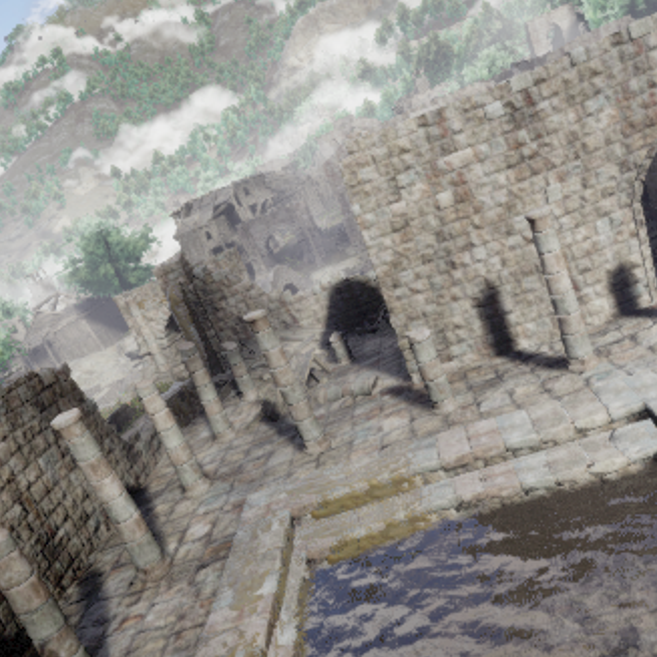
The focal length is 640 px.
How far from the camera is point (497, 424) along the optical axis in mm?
13482

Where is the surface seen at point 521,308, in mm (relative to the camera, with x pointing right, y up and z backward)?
(5427, 488, -17924)

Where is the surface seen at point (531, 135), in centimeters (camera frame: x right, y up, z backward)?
(524, 486, -1682)

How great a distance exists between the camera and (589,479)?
11349 millimetres

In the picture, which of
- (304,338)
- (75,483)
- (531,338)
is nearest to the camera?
(75,483)

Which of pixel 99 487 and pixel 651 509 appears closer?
pixel 651 509

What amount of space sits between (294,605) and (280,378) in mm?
6015

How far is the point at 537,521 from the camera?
1076cm

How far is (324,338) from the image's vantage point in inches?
1066

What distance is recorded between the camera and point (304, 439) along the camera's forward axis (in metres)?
16.4

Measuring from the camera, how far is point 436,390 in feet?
51.5

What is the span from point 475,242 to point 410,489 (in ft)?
24.8

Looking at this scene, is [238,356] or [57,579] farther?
[238,356]

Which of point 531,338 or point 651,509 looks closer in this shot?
point 651,509

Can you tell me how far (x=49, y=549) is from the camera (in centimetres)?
1461

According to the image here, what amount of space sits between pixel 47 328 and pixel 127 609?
241 feet

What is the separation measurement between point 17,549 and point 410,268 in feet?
38.0

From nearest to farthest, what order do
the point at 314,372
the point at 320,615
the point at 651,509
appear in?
the point at 651,509, the point at 320,615, the point at 314,372

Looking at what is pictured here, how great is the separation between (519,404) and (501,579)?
5707 millimetres

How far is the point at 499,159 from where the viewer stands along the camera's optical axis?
17015mm

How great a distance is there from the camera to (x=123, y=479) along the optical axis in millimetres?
18578

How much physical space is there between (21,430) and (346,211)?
54492 millimetres

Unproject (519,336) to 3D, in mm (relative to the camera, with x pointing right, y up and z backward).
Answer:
(5467, -301, -18181)
